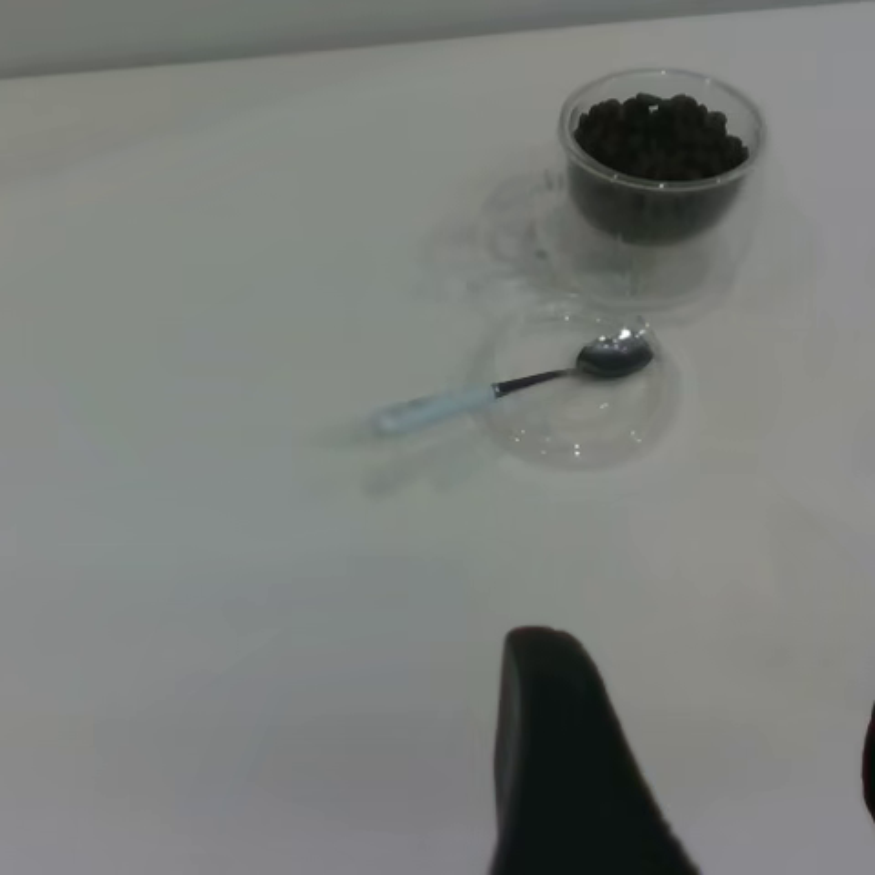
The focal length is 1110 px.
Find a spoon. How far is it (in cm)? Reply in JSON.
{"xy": [626, 354], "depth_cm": 49.8}
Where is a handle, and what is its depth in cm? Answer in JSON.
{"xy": [403, 418], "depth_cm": 49.0}
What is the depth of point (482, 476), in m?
0.468
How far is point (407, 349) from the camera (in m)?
0.517
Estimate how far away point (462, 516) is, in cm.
45.7
